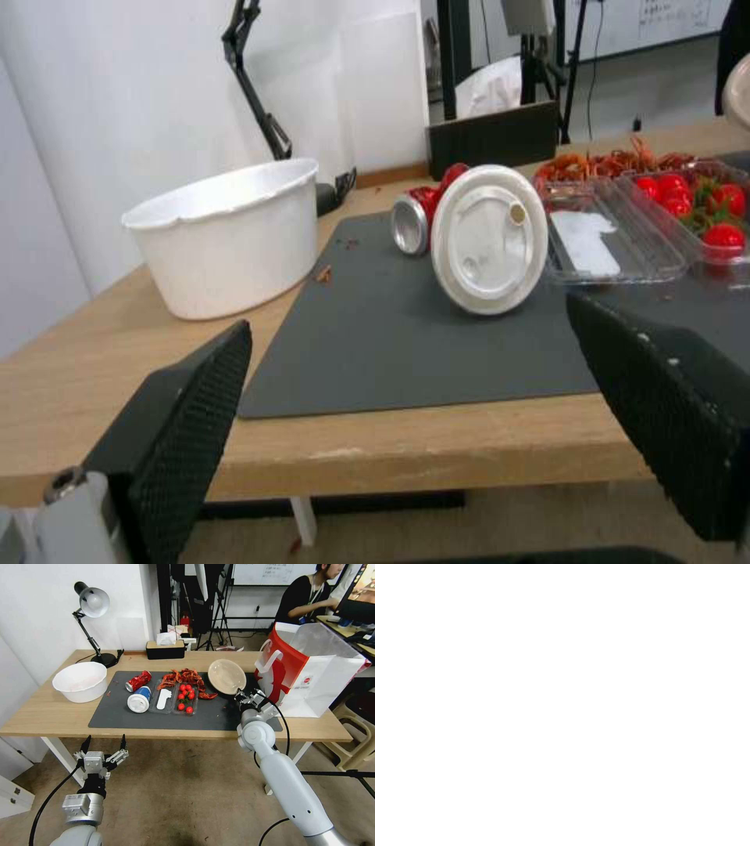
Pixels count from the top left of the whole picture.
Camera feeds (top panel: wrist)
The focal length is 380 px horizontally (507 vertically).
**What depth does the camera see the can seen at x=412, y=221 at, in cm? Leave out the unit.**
43.2

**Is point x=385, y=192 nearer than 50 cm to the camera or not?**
nope

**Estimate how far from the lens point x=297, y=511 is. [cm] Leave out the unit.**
110.6

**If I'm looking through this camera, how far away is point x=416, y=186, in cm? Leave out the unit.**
74.4

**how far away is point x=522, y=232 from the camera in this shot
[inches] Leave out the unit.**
11.5

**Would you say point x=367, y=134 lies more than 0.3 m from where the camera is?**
yep

